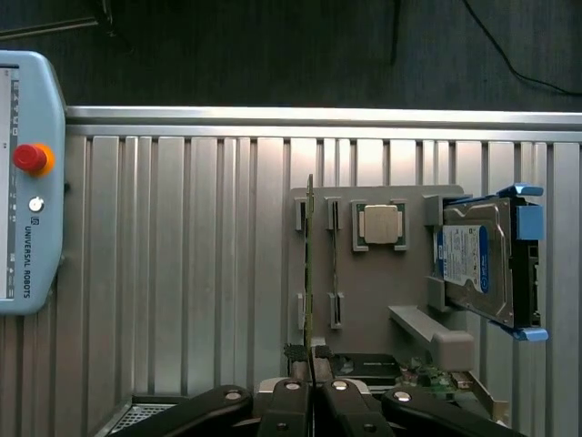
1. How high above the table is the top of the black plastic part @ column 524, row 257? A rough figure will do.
16 centimeters
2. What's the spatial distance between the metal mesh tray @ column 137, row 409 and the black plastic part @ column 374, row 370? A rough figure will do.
27 centimeters
